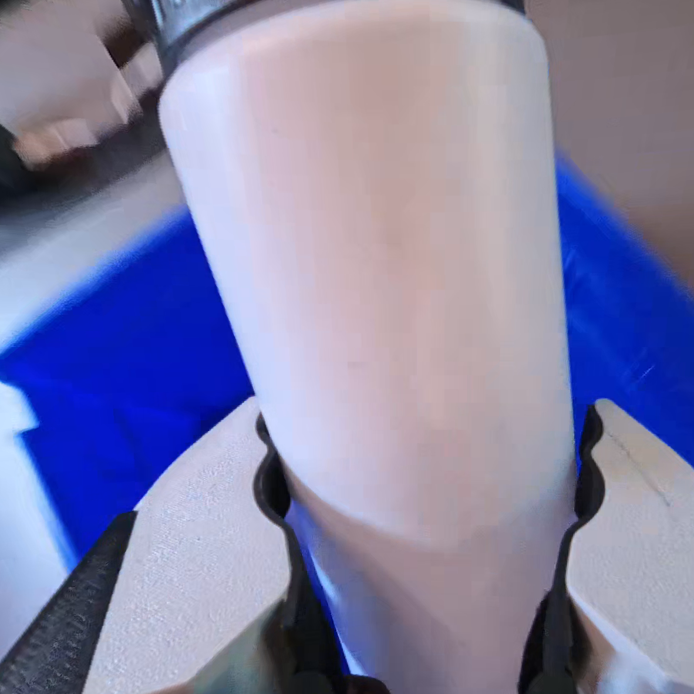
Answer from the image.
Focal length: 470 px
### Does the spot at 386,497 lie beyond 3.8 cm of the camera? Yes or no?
yes

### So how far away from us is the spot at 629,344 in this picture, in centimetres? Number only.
16.9

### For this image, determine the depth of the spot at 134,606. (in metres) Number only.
0.071

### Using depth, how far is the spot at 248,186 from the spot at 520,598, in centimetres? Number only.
9.2

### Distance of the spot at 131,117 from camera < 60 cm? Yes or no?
yes

